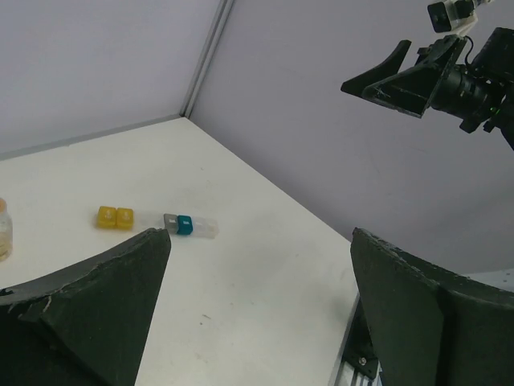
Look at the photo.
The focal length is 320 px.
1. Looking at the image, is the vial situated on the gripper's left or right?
left
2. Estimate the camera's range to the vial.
approximately 41.7 cm
